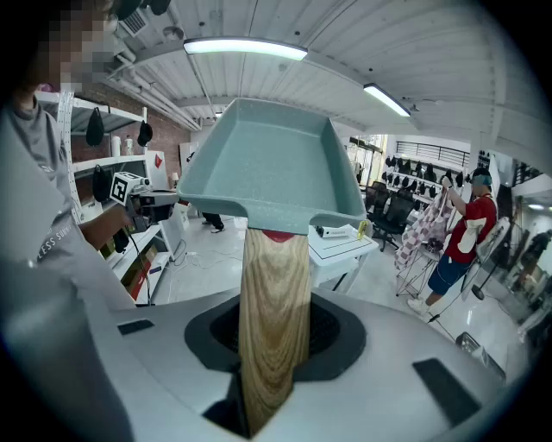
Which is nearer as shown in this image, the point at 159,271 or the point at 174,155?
the point at 159,271

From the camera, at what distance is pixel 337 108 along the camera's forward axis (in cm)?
259.5

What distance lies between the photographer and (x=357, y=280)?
4.958ft

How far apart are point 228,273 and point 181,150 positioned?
3.705 meters

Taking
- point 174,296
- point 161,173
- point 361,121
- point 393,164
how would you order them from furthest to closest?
point 361,121, point 393,164, point 161,173, point 174,296

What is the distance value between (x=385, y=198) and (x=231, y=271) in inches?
117.36

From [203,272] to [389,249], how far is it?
327.5cm

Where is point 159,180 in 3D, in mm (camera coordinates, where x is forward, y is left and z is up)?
(1407, 1613, 546)

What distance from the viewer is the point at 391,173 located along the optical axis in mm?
2591

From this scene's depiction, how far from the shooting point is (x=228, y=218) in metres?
2.956

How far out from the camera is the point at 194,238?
2.161 meters

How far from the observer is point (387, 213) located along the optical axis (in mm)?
2258

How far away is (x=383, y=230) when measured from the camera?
1.994 m

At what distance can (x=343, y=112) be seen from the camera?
109.19 inches

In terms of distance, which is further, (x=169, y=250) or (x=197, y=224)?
(x=197, y=224)

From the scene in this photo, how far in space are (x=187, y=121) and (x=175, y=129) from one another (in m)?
0.411

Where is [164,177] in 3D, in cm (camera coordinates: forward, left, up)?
(152.5, 166.0, 63.5)

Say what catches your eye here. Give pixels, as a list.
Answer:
- pan (268, 168)
